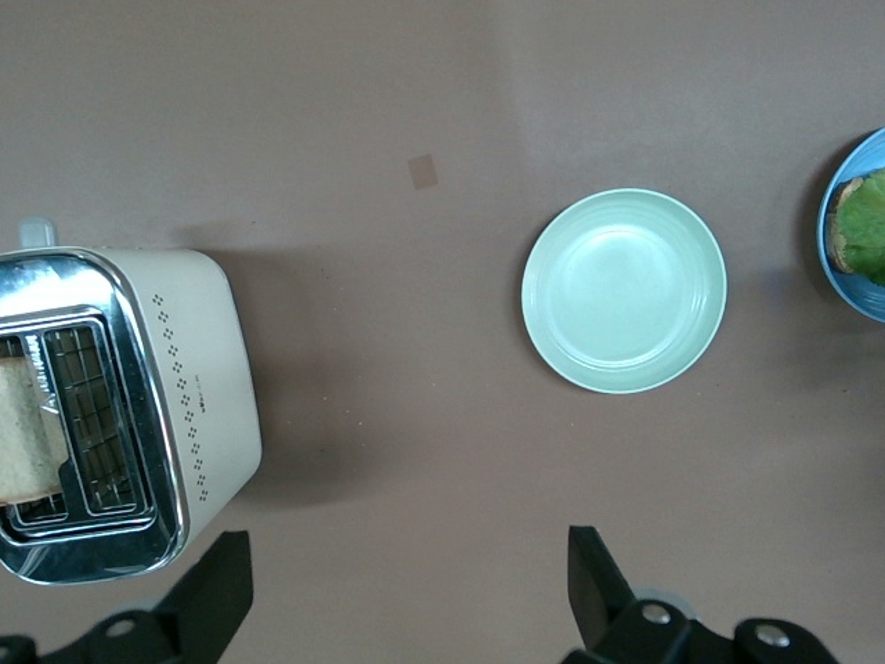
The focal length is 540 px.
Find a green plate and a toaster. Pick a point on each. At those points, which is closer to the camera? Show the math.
Green plate: at (625, 287), depth ≈ 53.6 cm
Toaster: at (125, 363), depth ≈ 37.4 cm
Depths: 37.4 < 53.6
Answer: toaster
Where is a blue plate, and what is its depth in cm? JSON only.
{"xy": [859, 291], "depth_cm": 52.5}
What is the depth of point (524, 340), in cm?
55.1
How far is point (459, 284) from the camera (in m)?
0.54
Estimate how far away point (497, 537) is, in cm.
58.7
